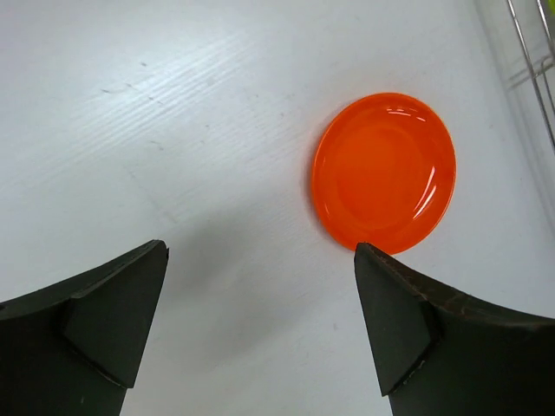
The horizontal offset in the image from the tool tip to the orange plate seen at (383,172) is 11.3 centimeters to the right.
Projected onto the approach axis, the distance from the fingertips to the orange plate seen at (383,172) comes to 15.5 centimeters.
